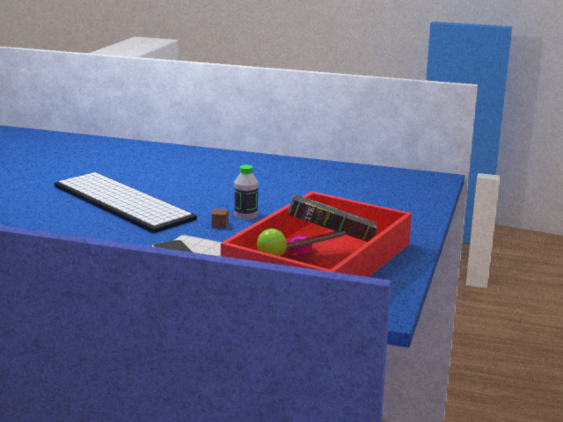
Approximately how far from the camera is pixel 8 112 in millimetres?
2856

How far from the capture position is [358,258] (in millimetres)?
1773

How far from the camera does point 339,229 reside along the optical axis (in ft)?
6.30

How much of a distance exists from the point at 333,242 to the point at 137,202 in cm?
51.6

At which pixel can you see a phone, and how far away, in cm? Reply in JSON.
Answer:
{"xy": [314, 239], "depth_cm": 186.6}

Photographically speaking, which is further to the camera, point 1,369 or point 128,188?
point 128,188

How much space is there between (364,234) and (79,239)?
0.78 meters

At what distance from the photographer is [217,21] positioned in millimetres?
4729

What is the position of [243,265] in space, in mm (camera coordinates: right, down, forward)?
(-54, 76, 1237)

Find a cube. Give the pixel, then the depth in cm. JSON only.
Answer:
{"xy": [220, 218], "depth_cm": 207.0}

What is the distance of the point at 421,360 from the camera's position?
8.946ft

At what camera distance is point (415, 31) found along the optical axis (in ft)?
14.17

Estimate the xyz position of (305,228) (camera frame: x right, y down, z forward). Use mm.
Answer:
(57, 41, 2080)

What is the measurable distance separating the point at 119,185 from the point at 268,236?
64.3 cm

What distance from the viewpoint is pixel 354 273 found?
176.9 centimetres

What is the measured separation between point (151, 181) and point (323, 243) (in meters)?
0.61

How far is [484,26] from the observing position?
3872mm

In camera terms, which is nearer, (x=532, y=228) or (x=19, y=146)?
(x=19, y=146)
